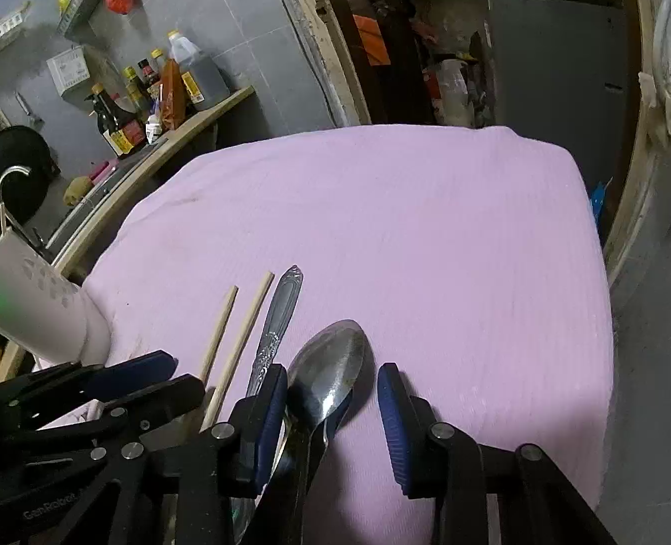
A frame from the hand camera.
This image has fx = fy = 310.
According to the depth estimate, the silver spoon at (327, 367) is 12.1 centimetres from the camera.
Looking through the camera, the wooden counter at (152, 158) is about 53.3 centimetres away.
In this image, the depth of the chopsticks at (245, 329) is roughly 16.1 centimetres.
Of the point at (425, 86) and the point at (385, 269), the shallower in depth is the point at (385, 269).
